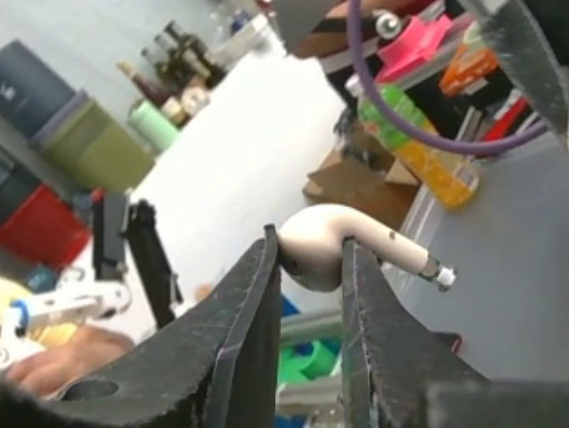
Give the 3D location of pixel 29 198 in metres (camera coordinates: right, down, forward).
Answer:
(-0.771, -0.050, 2.227)

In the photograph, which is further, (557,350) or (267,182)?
(267,182)

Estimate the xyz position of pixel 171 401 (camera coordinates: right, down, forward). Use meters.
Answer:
(-0.010, 0.017, 0.069)

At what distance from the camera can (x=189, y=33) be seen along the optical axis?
287.1 cm

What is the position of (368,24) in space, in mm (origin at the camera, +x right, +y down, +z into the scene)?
(176, -396, 1457)

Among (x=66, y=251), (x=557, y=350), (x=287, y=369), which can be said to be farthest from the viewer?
(x=66, y=251)

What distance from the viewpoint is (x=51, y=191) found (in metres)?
2.30

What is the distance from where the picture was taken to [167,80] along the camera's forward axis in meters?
2.75

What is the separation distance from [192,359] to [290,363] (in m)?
0.91

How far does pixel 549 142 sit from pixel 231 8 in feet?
7.63

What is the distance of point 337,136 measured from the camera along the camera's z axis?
8.704ft

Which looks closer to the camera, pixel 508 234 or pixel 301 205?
pixel 508 234

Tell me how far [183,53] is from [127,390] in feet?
9.12

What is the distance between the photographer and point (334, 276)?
0.14 m

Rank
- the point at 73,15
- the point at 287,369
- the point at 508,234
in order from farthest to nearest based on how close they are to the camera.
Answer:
the point at 73,15
the point at 287,369
the point at 508,234

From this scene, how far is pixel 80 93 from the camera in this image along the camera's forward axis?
7.765 ft

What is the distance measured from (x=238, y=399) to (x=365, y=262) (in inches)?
1.96

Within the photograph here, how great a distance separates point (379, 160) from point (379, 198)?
0.18 metres

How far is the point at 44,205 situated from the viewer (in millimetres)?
2238

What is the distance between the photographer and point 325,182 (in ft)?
8.79

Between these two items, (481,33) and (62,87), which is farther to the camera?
(62,87)

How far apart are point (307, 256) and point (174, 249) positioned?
7.491 ft

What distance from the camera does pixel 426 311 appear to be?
82.4 centimetres
